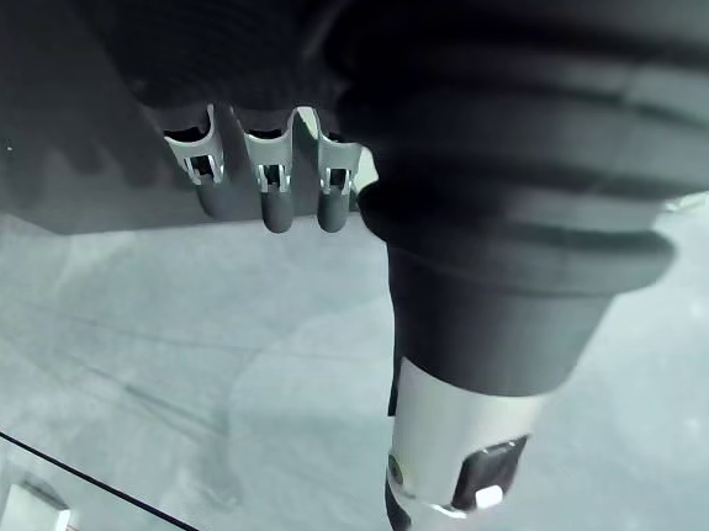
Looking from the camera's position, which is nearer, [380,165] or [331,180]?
[380,165]

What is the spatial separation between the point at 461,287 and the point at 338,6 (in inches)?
1.55

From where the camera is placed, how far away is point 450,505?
7.1 cm

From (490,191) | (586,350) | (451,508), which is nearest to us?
(490,191)

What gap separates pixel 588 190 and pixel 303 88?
0.048 meters

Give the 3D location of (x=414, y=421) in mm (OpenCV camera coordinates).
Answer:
(11, 29, 67)

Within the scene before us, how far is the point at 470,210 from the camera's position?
0.049 meters

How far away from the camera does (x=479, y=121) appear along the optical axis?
45 mm

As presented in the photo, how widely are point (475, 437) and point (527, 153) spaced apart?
0.149 ft

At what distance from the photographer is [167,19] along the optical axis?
5.8 cm

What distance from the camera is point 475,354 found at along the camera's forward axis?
0.177 ft

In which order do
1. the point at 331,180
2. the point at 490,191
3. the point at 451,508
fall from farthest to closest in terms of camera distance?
the point at 331,180
the point at 451,508
the point at 490,191

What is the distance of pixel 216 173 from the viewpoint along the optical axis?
15.1 cm

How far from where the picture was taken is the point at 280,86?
0.068m

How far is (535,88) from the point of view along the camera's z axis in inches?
1.67

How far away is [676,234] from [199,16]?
0.221 meters

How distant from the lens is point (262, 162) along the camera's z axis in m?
0.139

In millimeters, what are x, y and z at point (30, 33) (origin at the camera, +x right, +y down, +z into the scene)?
(-95, -68, 109)

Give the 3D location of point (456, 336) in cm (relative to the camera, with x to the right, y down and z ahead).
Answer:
(1.5, 1.1, 5.5)

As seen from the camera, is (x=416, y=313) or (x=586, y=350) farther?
(x=586, y=350)

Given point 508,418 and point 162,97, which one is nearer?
point 508,418

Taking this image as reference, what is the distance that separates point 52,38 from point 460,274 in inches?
5.50

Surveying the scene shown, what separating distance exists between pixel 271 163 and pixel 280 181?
0.051ft
